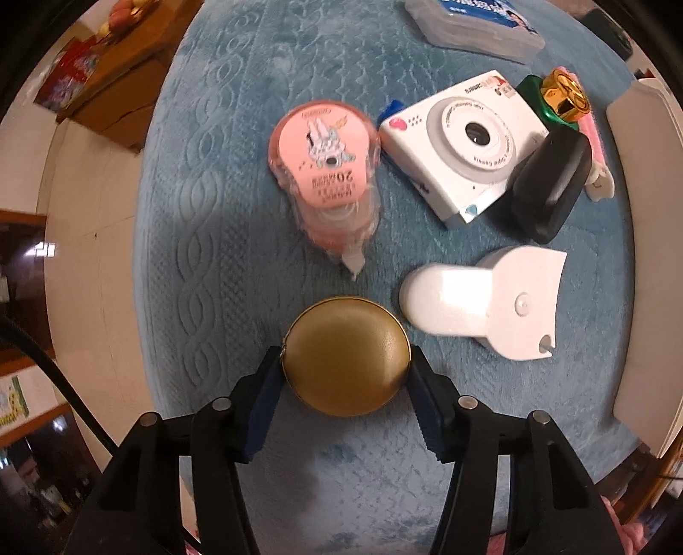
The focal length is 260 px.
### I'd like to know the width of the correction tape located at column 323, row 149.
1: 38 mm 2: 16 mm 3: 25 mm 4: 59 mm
1

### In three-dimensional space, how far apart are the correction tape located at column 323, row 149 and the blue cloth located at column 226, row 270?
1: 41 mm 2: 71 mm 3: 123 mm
2

